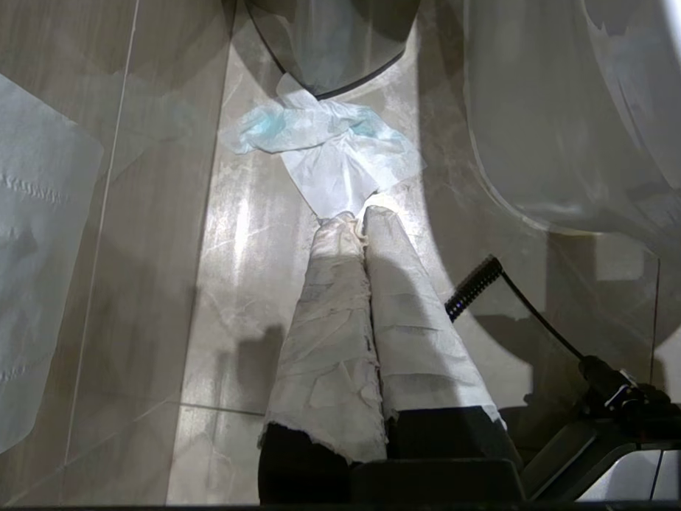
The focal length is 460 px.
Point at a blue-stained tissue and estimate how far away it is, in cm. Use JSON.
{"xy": [320, 138], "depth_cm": 63.3}
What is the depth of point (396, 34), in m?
0.570
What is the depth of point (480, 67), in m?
0.613
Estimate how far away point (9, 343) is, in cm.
14.0
